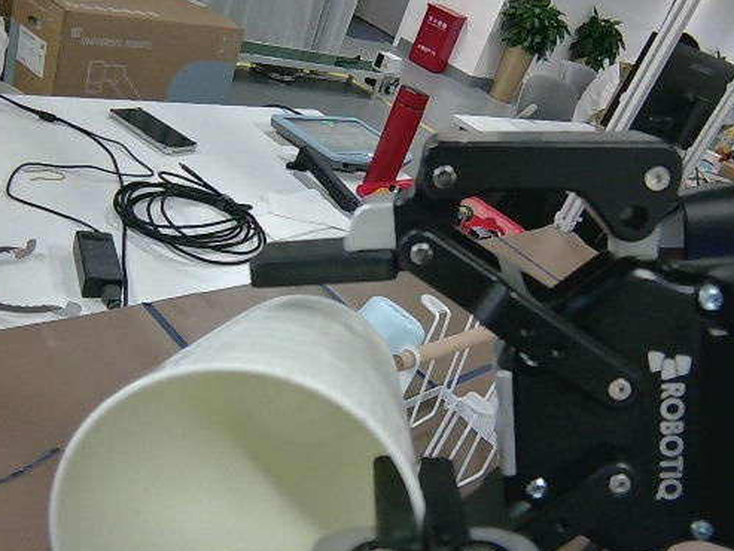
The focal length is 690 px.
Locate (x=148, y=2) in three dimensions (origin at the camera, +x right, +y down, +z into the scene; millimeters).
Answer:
(-981, -1226, 3059)

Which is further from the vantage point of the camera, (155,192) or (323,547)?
(155,192)

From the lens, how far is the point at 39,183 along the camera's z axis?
3.287 feet

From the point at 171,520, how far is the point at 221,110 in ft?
4.631

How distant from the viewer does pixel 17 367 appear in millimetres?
602

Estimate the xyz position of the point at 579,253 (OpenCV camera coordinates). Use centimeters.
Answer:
(41.3, -4.2, 133.6)

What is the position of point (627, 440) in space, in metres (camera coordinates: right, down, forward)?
(0.066, 0.042, 0.176)

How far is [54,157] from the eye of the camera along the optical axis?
1.084 meters

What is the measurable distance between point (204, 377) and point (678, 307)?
0.427 feet

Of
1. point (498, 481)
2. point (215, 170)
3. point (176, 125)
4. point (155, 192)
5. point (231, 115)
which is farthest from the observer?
point (231, 115)

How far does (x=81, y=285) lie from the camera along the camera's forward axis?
83.7cm

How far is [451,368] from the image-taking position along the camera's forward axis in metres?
0.770

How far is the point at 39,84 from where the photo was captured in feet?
8.994

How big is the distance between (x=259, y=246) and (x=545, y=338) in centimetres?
93.7

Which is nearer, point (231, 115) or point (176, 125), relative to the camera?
point (176, 125)

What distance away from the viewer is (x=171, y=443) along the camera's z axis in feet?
0.631

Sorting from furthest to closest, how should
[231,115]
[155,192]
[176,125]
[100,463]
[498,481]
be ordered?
[231,115] → [176,125] → [155,192] → [498,481] → [100,463]

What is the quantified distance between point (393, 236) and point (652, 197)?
6.2 centimetres

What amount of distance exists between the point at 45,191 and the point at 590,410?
0.982m

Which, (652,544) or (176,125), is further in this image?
(176,125)

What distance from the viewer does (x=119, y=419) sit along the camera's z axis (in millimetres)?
172

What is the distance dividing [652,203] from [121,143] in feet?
3.842

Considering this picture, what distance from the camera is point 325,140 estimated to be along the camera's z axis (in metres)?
1.490
